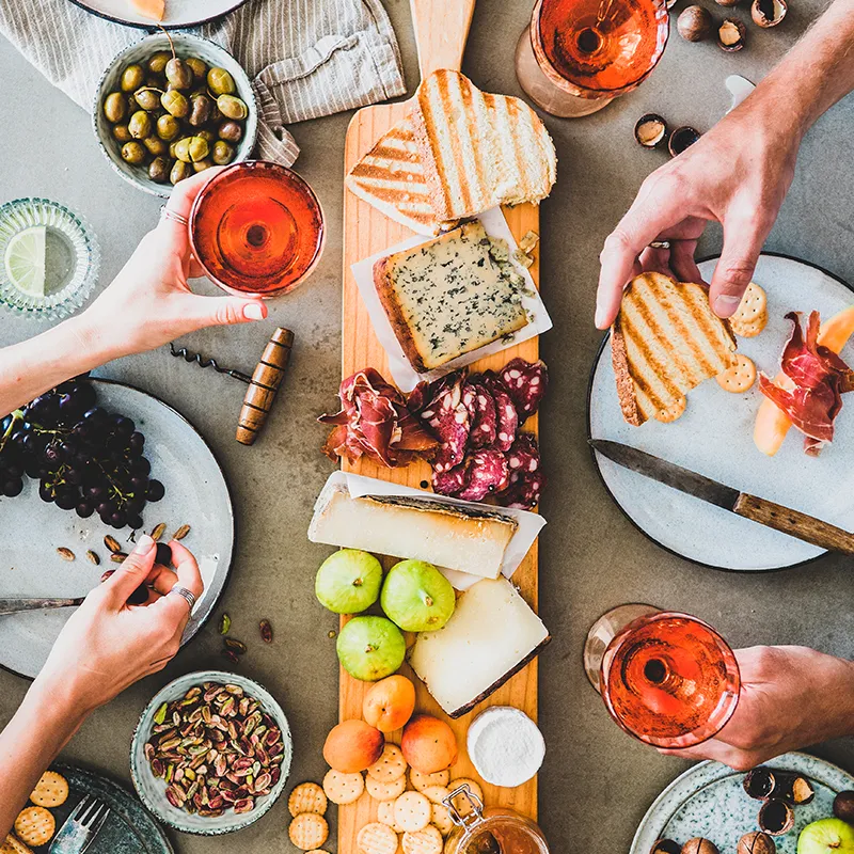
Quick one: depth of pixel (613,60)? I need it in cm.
85.1 cm

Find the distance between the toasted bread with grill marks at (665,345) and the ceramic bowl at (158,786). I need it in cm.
47.8 cm

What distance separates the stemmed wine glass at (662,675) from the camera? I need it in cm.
82.9 cm

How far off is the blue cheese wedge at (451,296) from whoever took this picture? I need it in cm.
89.1 cm

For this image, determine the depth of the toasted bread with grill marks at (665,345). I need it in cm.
88.4 cm

